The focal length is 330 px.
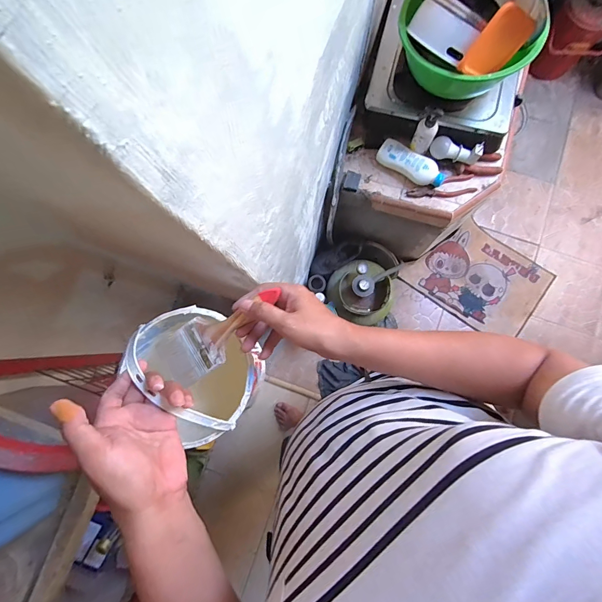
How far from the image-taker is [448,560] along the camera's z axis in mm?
197

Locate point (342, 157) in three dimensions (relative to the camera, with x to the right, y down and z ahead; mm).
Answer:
(122, -414, 930)

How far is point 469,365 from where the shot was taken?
0.372 m

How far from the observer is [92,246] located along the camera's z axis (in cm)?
91.3

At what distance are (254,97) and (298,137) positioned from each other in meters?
0.195

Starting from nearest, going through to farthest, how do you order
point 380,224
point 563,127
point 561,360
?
point 561,360
point 380,224
point 563,127

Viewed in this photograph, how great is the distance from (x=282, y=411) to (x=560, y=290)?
1252 mm

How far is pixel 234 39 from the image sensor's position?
244mm

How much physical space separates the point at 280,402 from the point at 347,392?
0.980 m

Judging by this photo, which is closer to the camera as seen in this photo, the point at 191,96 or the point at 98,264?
the point at 191,96

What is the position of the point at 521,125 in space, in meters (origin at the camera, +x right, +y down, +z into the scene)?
(0.982, -0.782, 1.399)

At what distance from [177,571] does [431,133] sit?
965mm

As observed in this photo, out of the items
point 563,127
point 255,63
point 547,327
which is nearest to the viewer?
point 255,63

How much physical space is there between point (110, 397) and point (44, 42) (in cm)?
31.5

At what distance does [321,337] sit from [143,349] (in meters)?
0.292

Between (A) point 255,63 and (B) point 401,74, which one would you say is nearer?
(A) point 255,63

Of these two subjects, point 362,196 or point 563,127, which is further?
point 563,127

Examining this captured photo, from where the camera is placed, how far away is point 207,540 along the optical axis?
346 mm

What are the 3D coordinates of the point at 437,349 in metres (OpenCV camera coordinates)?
(0.157, 0.054, 0.378)

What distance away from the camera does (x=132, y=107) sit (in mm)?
178

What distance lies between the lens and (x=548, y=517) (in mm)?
187

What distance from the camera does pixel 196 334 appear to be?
43.5 cm

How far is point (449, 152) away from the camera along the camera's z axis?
0.893m
